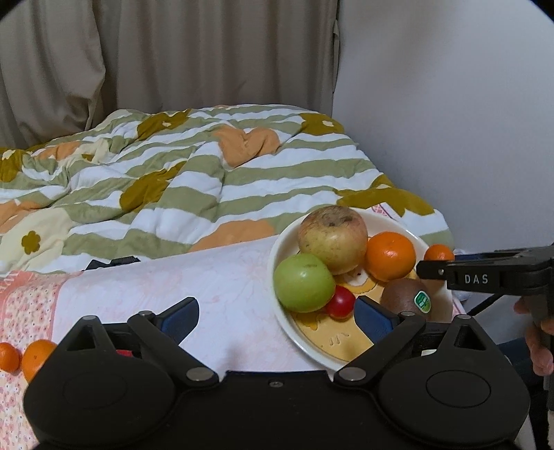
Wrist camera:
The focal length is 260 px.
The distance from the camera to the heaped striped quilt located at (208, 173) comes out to 0.643 m.
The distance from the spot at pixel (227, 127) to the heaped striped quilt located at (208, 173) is 0.264 m.
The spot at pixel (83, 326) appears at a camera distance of 0.077 m.
